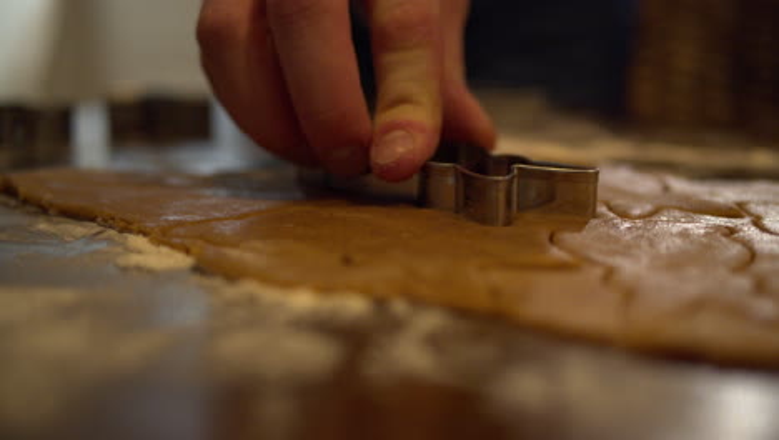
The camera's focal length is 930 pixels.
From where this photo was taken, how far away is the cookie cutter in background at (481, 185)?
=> 22.9 cm from the camera.
